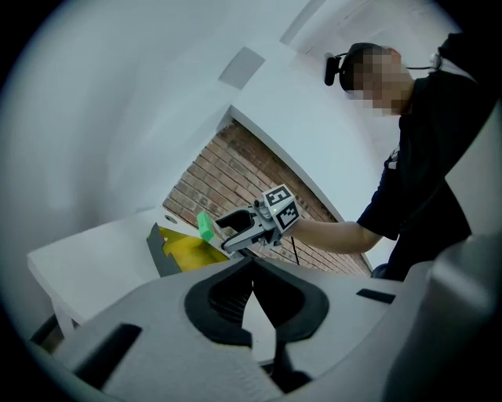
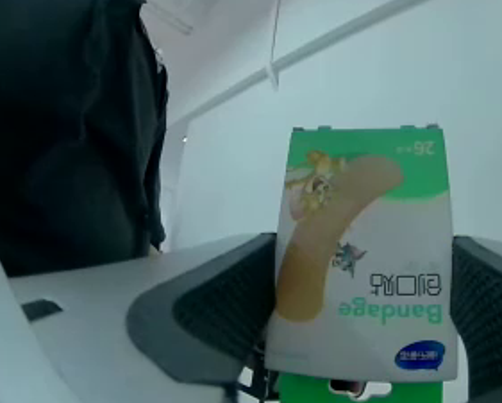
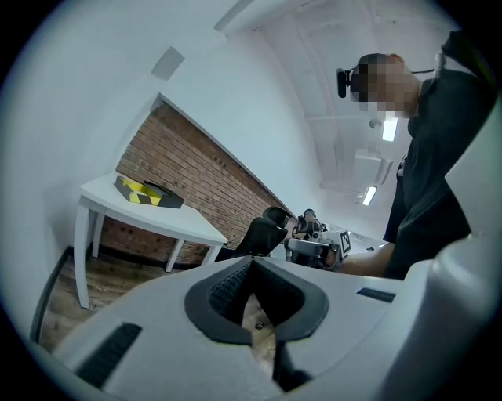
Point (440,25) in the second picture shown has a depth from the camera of 30 inches.
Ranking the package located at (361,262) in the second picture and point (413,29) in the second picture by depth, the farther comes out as point (413,29) in the second picture.
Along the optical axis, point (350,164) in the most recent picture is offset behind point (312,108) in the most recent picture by 29 inches.
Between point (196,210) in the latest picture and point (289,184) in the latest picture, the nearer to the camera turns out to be point (196,210) in the latest picture.
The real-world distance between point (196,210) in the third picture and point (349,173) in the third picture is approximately 157 inches.
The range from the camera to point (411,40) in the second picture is 35 inches.
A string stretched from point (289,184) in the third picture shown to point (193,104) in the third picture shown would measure 75 inches.
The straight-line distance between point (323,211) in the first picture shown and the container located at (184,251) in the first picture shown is 46 inches.
